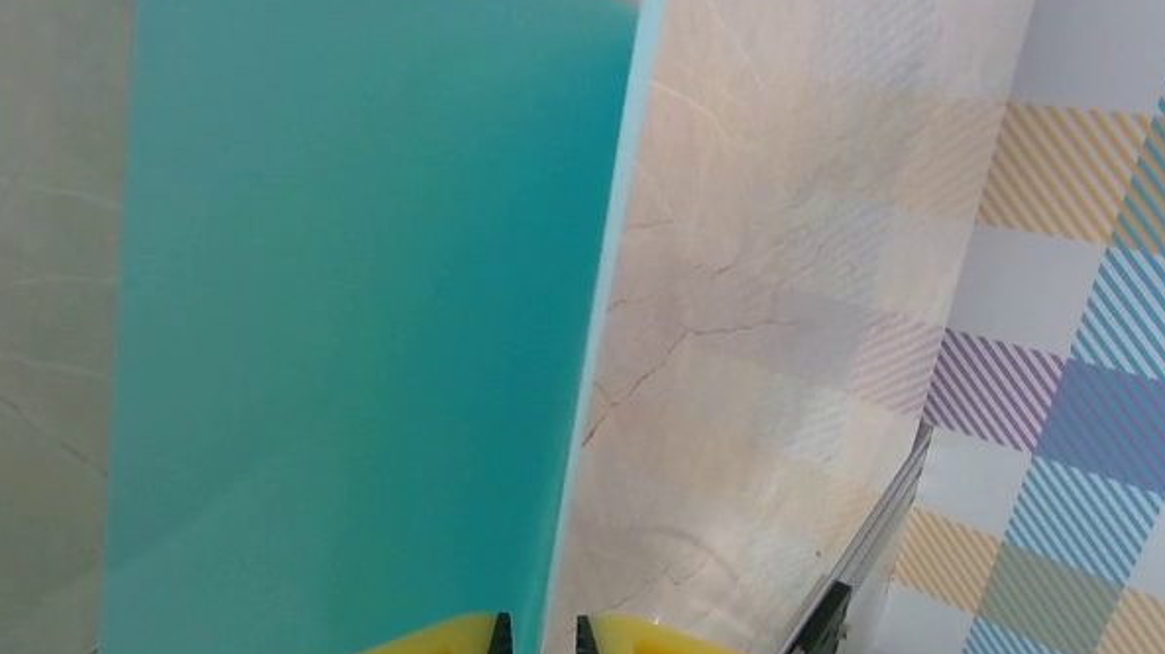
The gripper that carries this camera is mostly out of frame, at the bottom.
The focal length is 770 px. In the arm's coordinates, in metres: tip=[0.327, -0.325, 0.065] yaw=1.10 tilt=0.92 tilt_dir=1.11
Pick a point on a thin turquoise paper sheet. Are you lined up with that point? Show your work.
Thin turquoise paper sheet: at (380, 152)
Going straight down, the gripper lands at: (303, 514)
Gap right in the image ≈ 0.020 m
Gap up in the image ≈ 0.052 m
Image right, in the arm's axes = (cos(yaw), sin(yaw)) = (cos(1.10), sin(1.10)) = (0.454, 0.891)
Image up, in the arm's axes = (-sin(yaw), cos(yaw)) = (-0.891, 0.454)
Move = gap right × image right + gap up × image up = 0.020 × (0.454, 0.891) + 0.052 × (-0.891, 0.454) = (-0.037, 0.041) m
New position = tip + move = (0.327, -0.325) + (-0.037, 0.041) = (0.290, -0.284) m
Length of the move = √((-0.037)² + 0.041²) = 0.055 m
Lined up (within 0.02 m)? 0.055 ≥ 0.02, so no
